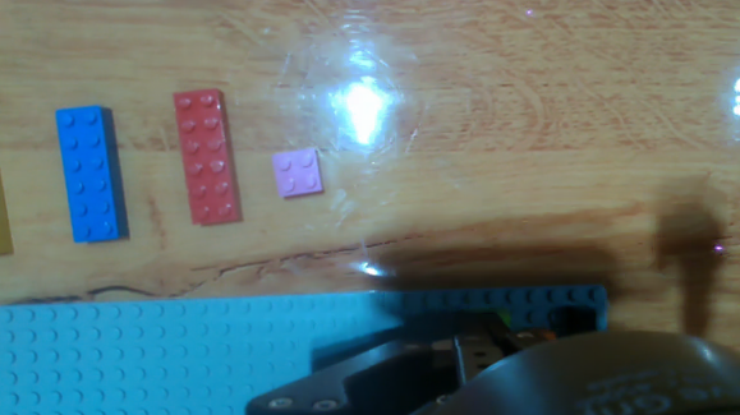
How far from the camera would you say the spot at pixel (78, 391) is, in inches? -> 8.7 inches
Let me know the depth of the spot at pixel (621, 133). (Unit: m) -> 0.221 meters
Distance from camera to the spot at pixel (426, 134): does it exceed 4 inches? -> yep
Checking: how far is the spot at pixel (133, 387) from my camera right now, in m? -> 0.222 meters
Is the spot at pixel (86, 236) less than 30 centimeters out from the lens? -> yep
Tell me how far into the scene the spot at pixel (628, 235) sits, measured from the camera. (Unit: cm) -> 22.3 centimeters
